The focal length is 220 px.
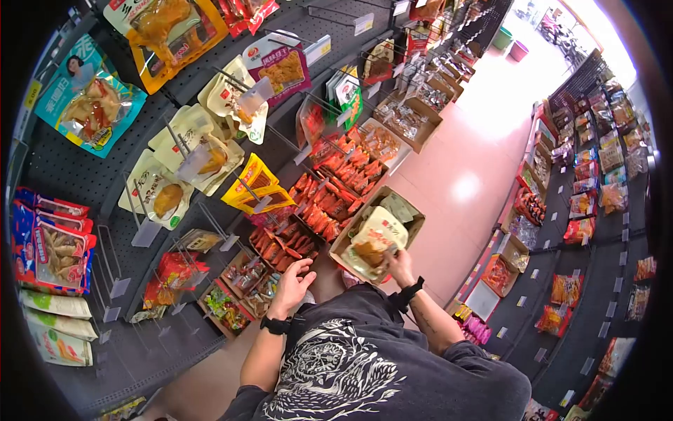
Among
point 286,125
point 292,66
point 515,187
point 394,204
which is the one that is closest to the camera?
point 292,66

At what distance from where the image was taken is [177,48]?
0.21 m

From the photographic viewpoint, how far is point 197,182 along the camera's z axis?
449 millimetres

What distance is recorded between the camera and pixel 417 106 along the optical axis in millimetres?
1369

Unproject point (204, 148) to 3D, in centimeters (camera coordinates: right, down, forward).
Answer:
(-28.2, -12.4, 39.6)

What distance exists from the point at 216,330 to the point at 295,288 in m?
1.05

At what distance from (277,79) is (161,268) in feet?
2.24

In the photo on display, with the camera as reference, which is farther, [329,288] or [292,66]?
[329,288]

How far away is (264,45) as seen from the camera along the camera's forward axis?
379 millimetres

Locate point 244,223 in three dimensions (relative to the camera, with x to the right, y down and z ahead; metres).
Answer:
(-0.498, 0.097, 1.128)

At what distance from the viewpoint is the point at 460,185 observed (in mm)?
1650

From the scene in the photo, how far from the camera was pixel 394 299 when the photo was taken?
53.4cm

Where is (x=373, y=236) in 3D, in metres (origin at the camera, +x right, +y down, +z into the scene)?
(0.118, 0.093, 0.641)

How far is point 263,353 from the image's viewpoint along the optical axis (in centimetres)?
37.0

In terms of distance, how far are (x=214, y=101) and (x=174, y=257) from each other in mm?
573

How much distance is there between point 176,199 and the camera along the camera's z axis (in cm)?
45.2

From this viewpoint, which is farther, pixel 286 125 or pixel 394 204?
pixel 394 204

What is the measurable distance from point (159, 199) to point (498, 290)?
6.381ft

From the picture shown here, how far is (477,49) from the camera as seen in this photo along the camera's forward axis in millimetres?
1487

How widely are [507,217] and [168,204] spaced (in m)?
1.93

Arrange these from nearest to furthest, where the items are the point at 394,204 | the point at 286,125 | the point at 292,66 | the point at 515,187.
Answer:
1. the point at 292,66
2. the point at 286,125
3. the point at 394,204
4. the point at 515,187

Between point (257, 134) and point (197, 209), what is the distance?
0.37 m

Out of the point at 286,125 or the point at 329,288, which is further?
the point at 329,288
